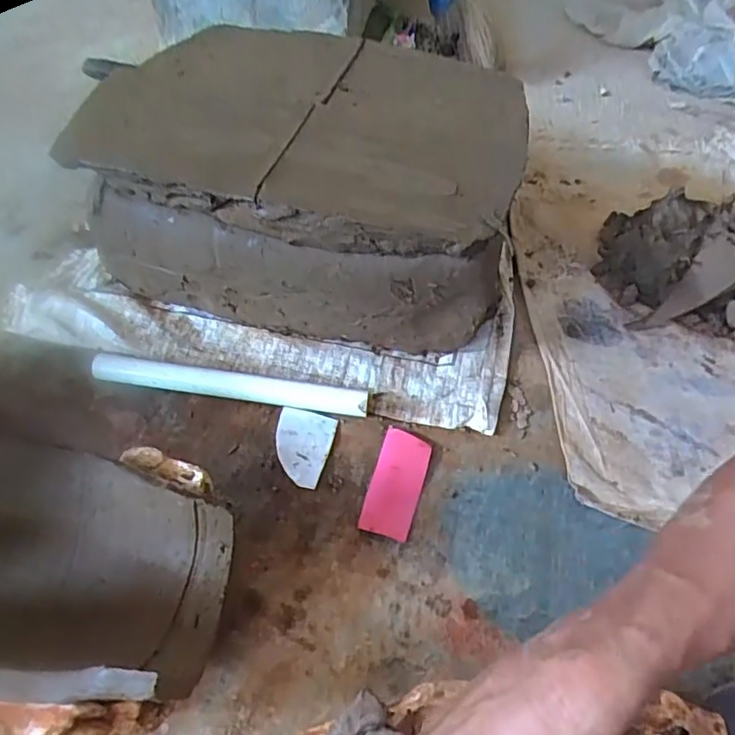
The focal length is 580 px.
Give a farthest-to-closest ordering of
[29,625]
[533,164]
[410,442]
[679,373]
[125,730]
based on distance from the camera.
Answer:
[533,164] → [679,373] → [410,442] → [29,625] → [125,730]

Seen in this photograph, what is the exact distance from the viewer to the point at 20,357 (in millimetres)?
590

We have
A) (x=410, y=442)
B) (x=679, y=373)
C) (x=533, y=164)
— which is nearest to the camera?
(x=410, y=442)

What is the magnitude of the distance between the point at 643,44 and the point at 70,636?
1.473 m

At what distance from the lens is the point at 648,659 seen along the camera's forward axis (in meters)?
0.254

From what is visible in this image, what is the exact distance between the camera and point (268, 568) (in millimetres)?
462

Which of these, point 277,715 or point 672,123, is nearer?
point 277,715

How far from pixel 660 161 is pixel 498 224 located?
59.6 centimetres

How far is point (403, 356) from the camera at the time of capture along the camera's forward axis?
0.628 meters

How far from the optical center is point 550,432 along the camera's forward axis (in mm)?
570

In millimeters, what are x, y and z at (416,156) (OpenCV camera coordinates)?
(47, -200, 552)

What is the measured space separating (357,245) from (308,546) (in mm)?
259

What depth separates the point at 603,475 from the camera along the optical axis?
53.7 cm

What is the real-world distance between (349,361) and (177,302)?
21.1 cm

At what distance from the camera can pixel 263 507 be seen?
498 millimetres

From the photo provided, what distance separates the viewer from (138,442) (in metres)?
0.537

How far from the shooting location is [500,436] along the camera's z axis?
22.15 inches

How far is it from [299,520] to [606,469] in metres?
0.286

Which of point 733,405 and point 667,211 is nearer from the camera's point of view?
point 733,405

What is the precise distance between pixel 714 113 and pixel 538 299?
0.687 m

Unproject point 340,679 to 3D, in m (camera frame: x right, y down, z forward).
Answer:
(-0.019, 0.222, 0.415)

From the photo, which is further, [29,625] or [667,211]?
[667,211]

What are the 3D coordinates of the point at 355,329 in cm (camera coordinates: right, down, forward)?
(-1.3, -3.9, 59.8)
